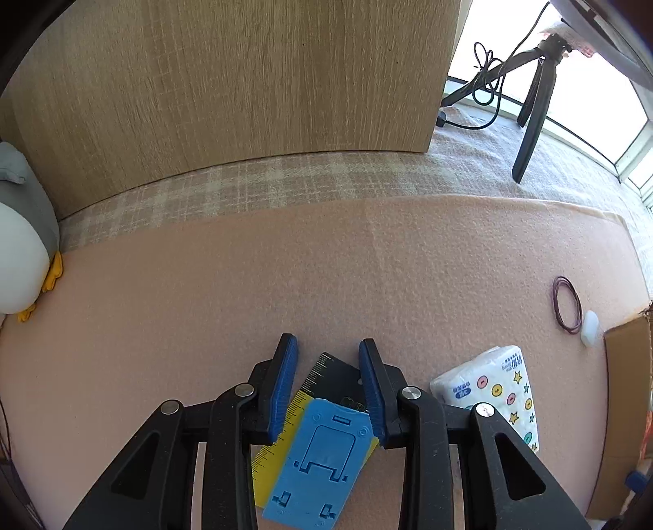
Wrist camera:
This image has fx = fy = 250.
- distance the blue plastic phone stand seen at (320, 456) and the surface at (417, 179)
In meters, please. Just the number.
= 0.204
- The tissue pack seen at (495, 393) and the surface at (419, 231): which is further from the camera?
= surface at (419, 231)
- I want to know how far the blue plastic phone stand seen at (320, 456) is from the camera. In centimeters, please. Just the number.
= 10.1
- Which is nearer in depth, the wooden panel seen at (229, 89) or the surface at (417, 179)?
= wooden panel seen at (229, 89)
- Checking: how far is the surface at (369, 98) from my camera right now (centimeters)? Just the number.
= 15.2
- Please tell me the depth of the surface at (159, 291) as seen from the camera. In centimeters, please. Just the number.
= 13.8
